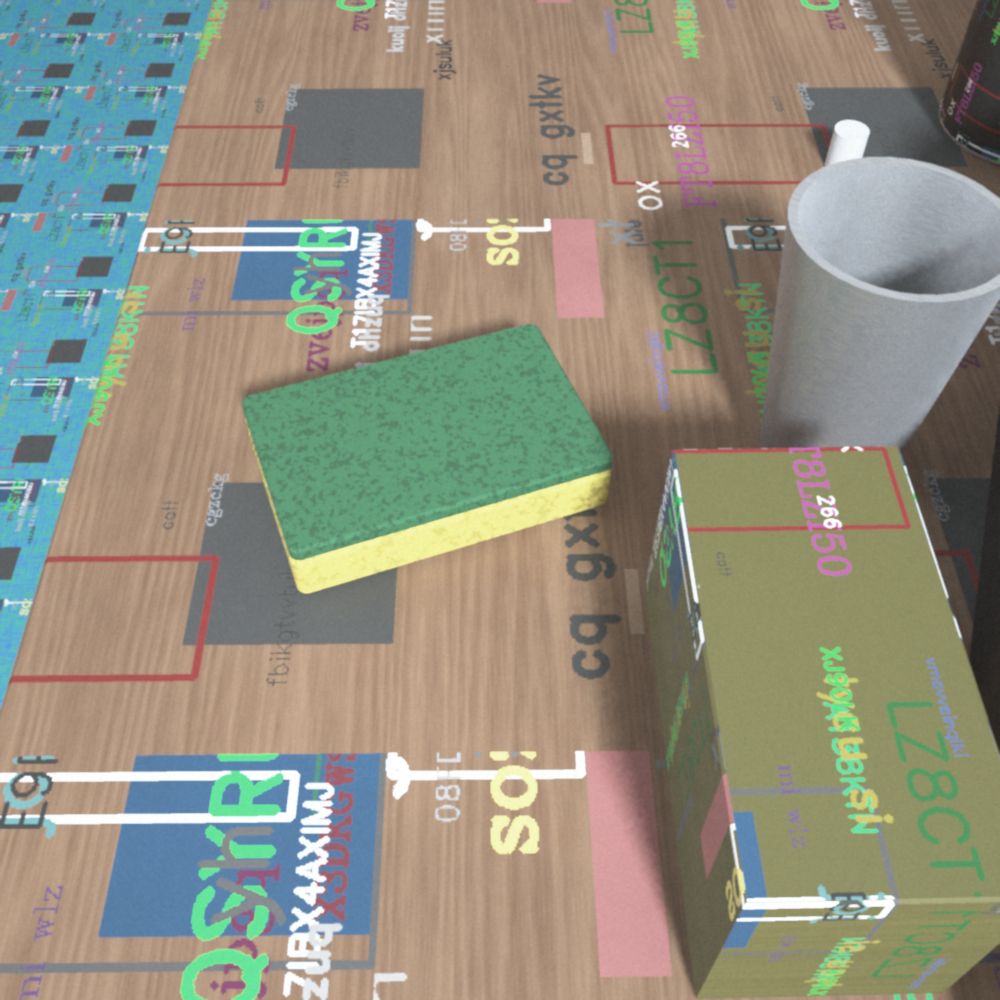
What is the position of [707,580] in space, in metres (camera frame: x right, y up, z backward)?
(0.052, -0.020, -0.277)

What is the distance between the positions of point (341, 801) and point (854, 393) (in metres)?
0.194

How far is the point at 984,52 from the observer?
47.8cm

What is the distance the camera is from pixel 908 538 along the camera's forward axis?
11.26 inches

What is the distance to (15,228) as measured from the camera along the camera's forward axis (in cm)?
164.6

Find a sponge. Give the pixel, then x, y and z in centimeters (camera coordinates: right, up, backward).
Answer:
[424,455], at (-2.5, 1.5, -36.3)

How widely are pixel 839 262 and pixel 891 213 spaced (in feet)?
0.073

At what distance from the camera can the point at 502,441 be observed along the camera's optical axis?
0.367 meters

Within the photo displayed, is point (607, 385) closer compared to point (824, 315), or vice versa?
point (824, 315)

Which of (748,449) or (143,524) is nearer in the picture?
(748,449)

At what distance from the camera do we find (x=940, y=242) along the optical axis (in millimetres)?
349

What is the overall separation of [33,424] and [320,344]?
1.101m

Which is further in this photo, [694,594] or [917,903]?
[694,594]

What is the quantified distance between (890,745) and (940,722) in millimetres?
14

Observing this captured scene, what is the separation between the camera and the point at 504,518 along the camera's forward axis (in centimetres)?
36.5

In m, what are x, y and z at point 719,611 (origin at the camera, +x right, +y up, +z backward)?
(0.054, -0.027, -0.272)

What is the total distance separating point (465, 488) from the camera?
35.4cm

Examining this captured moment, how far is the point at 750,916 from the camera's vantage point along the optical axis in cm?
23.2

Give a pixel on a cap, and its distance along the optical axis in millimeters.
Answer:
(847, 141), 487 millimeters
